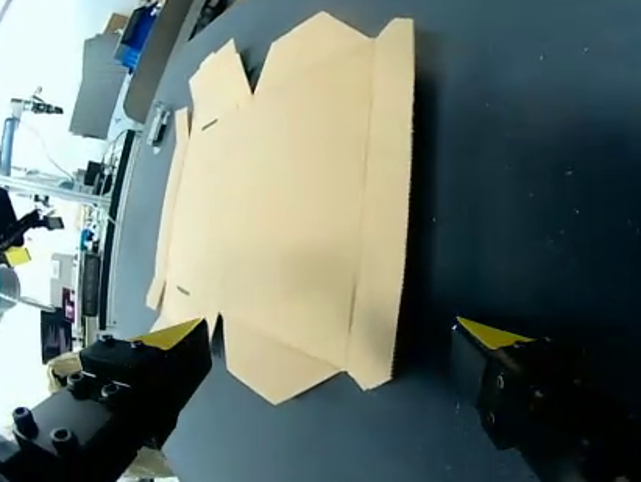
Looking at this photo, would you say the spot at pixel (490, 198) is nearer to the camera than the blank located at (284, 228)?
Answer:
yes
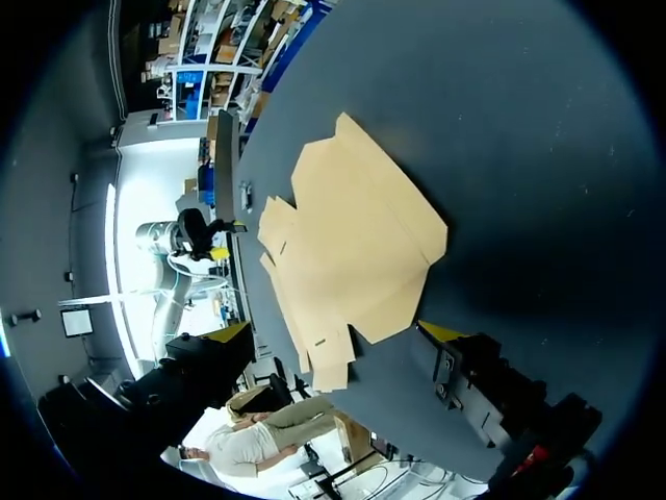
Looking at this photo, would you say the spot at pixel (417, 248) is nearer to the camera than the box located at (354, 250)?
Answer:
yes
